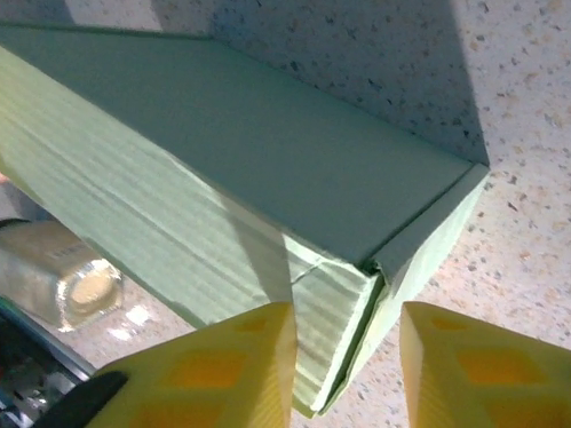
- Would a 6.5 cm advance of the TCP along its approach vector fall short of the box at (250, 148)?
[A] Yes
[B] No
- [B] No
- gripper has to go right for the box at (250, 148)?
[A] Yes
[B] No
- [B] No
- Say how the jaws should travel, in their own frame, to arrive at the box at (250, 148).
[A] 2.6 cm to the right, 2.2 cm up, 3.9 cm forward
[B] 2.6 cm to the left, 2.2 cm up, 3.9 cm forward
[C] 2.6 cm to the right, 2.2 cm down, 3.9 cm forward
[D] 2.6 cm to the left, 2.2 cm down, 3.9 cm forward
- [B] 2.6 cm to the left, 2.2 cm up, 3.9 cm forward
